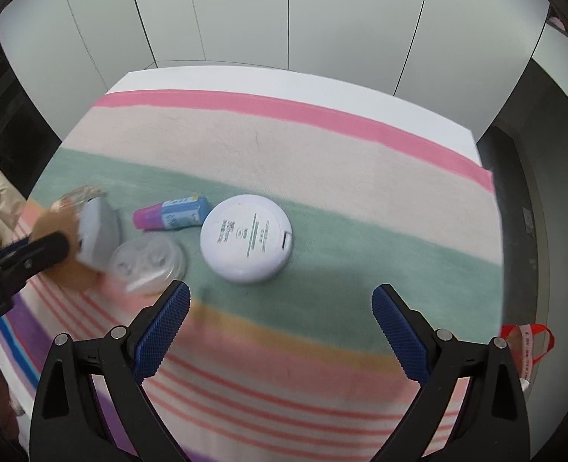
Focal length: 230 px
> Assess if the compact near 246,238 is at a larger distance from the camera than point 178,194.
Nope
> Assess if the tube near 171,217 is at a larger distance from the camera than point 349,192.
Nope
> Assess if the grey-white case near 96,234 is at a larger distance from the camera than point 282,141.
Nope
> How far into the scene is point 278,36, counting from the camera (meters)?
0.69 m.
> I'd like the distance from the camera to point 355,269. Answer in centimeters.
That's 14 cm.
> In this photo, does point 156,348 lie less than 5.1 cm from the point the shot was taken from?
Nope
